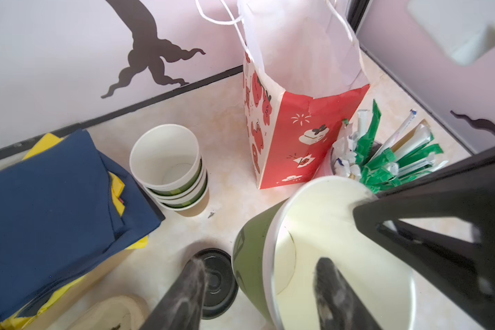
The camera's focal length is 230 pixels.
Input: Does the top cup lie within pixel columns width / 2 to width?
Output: no
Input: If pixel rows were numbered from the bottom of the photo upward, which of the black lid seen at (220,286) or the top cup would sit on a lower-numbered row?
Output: the black lid
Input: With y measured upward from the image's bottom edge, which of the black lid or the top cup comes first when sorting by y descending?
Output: the top cup
